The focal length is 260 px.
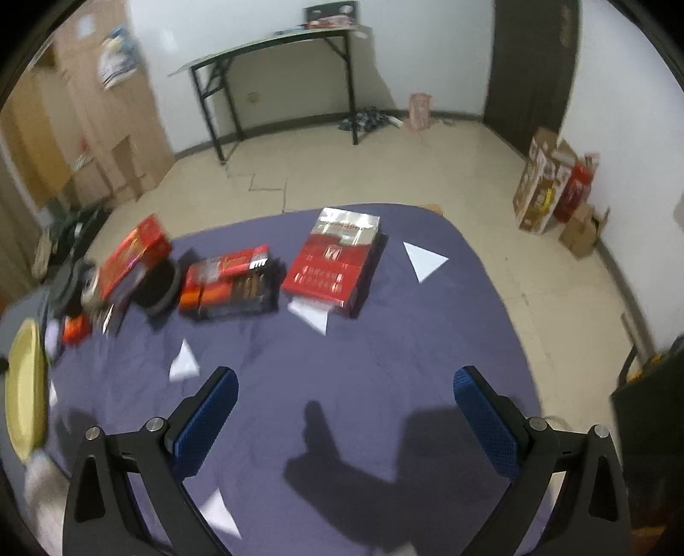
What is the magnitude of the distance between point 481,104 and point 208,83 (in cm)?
188.4

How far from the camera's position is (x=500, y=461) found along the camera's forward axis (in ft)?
0.21

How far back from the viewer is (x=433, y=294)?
238mm

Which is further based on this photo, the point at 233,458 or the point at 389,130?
the point at 389,130

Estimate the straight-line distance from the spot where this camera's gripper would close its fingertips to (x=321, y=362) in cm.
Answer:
10.2

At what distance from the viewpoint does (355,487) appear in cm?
16.0

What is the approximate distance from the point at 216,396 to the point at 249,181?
1377 millimetres

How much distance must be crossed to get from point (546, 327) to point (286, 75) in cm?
193.4

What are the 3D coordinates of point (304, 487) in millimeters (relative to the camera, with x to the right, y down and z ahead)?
(-29, 152, 164)

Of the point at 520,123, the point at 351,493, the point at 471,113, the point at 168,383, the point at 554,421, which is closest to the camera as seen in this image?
the point at 351,493

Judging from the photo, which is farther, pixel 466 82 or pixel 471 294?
pixel 466 82

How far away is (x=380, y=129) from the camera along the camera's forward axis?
4.895 ft

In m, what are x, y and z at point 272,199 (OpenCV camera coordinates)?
(-0.311, -0.405, 1.129)

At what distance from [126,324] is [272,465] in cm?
27.4

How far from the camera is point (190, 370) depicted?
0.23 m

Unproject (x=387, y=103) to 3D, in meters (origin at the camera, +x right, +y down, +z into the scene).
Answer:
(0.320, -1.302, 1.521)

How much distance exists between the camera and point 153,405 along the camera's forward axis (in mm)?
214

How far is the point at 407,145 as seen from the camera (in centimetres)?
134.8

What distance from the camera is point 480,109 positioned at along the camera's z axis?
1500mm

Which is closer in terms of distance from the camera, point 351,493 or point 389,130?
point 351,493

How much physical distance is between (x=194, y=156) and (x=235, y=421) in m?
2.03

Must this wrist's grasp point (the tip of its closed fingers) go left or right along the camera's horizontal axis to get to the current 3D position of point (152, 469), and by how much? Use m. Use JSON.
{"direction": "left", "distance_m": 0.050}

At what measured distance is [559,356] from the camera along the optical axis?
2.031 feet

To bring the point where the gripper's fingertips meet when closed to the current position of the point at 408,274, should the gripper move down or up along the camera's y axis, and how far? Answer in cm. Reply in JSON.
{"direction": "up", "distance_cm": 5.1}

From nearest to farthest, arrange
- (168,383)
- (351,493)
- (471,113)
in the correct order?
1. (351,493)
2. (168,383)
3. (471,113)

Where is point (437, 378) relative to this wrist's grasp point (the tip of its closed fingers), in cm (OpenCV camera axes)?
(7.5, 3.4, 6.6)

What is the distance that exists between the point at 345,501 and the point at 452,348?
15.1 cm
